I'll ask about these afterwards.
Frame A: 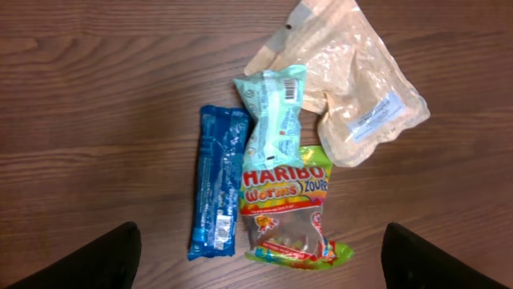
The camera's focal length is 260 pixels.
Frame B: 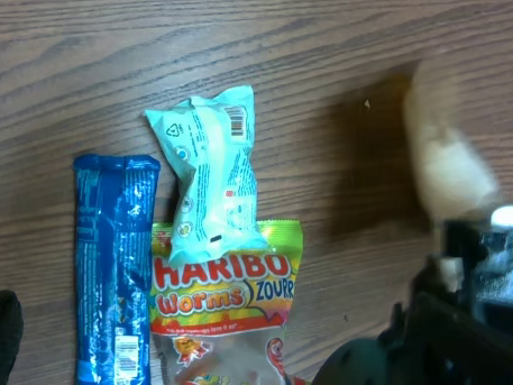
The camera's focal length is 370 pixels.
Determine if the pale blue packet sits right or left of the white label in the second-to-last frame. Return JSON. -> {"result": "left"}
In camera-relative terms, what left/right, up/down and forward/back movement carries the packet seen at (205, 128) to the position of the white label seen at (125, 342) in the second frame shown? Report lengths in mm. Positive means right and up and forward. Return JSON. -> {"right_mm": -60, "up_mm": -156, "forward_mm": 18}
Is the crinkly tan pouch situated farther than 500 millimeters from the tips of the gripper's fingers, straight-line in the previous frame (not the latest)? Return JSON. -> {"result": false}
